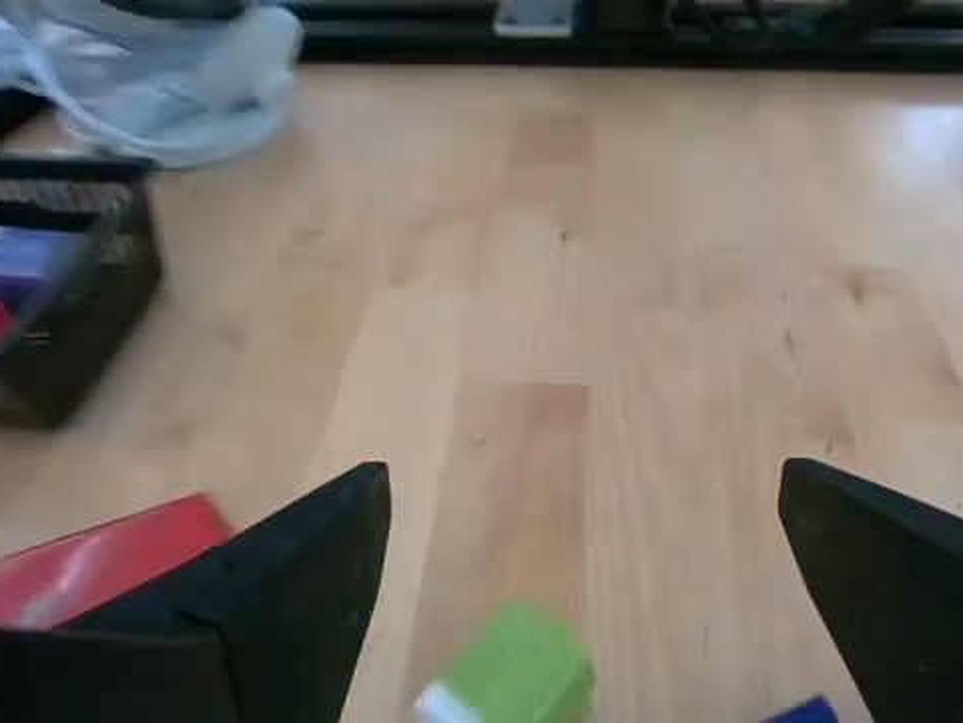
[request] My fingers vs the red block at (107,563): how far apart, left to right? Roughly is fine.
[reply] 12cm left.
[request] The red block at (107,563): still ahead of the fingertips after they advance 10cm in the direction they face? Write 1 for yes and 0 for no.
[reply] 0
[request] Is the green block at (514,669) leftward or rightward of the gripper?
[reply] Left.
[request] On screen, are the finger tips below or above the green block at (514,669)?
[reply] Above.
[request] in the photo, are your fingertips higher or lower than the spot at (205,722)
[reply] Higher.
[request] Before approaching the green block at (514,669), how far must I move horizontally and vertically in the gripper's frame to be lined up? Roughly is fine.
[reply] 1cm left, then 6cm down.
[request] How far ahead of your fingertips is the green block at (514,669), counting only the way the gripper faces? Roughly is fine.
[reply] 2cm.
